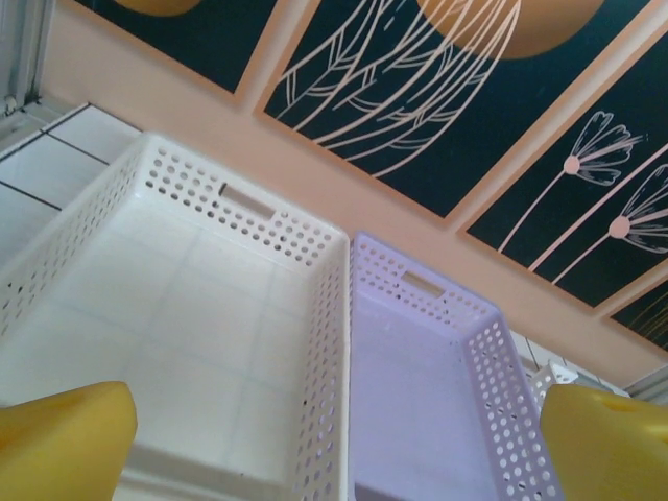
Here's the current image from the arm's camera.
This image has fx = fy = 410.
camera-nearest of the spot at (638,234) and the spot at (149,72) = The spot at (149,72)
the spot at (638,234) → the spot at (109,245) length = 0.731 m
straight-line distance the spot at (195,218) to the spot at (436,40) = 0.351 m
